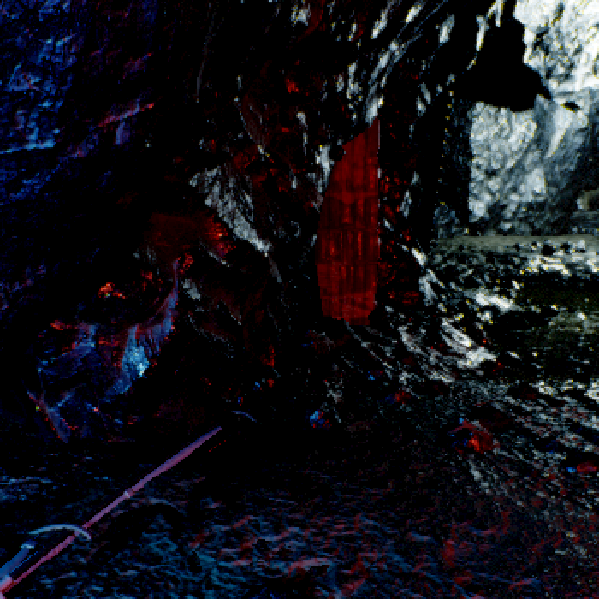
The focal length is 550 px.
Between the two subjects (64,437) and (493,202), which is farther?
(493,202)

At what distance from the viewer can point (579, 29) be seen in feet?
27.7

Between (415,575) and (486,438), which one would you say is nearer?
(415,575)

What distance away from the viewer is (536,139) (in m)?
12.7

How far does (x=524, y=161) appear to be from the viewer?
1291 centimetres

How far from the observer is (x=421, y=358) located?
4.55m

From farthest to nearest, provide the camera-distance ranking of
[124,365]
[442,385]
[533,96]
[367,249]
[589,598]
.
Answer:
[533,96]
[367,249]
[442,385]
[124,365]
[589,598]

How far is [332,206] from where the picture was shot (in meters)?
5.05

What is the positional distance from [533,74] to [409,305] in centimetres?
571

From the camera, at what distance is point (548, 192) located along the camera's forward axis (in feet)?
43.7

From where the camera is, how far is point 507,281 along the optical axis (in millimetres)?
8972

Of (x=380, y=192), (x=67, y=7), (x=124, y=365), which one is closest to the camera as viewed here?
(x=67, y=7)

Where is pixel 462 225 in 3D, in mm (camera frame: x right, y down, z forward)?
(3707, -1578, 12774)

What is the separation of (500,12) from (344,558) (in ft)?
21.7

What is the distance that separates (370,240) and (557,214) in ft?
33.8

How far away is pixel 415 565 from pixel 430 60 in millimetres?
6475

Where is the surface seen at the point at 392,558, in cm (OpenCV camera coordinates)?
(36, 102, 201)

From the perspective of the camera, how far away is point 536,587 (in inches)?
71.0

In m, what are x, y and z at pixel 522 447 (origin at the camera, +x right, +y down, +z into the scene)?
(1.24, 0.83, 2.94)

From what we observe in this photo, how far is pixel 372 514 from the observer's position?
2.30 meters

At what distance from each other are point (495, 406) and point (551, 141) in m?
11.6

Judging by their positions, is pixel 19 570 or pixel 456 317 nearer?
pixel 19 570

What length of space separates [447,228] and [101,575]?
11.6 meters
